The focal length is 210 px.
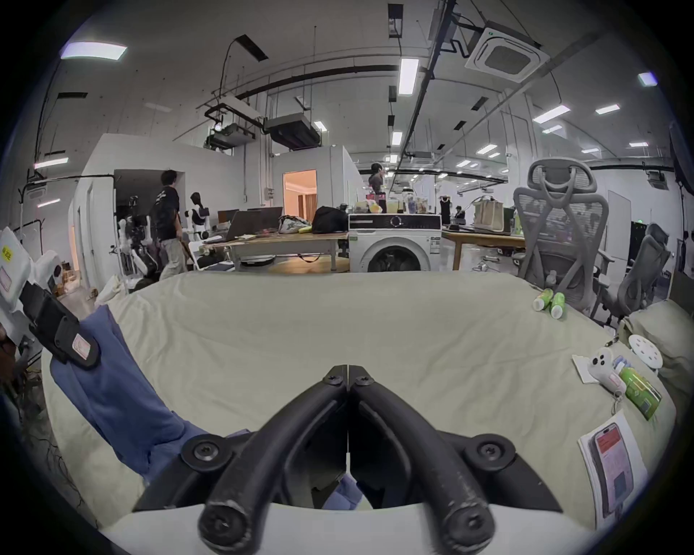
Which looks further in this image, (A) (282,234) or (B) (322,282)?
(A) (282,234)

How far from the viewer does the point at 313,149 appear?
538.0 cm

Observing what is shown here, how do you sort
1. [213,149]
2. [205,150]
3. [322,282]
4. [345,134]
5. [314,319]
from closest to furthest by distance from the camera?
[314,319], [322,282], [205,150], [213,149], [345,134]

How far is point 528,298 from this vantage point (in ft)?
1.779

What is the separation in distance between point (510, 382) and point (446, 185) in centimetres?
789.8

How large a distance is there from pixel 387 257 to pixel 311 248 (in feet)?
1.623

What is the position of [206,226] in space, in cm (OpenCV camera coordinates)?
(-261.7, -96.8, 318.6)

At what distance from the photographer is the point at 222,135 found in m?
3.893

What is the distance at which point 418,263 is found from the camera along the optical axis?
4.144 ft

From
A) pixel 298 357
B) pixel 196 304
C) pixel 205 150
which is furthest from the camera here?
pixel 205 150

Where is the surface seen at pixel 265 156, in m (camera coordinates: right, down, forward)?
(-2.467, -3.694, 5.255)

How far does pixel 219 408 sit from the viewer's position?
231mm

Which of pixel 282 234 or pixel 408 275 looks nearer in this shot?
pixel 408 275

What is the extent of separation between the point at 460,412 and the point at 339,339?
27.7cm

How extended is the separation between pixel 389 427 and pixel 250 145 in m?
6.908

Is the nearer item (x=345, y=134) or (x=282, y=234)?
(x=282, y=234)

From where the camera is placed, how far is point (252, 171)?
16.864ft

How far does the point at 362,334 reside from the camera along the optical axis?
44.2 centimetres

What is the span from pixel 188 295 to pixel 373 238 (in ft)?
3.382

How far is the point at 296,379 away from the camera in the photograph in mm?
309

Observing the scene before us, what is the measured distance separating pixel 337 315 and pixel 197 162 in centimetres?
562.6

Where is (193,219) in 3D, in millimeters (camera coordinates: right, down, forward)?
(-2721, -1028, 2890)

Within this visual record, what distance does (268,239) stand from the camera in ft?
3.678
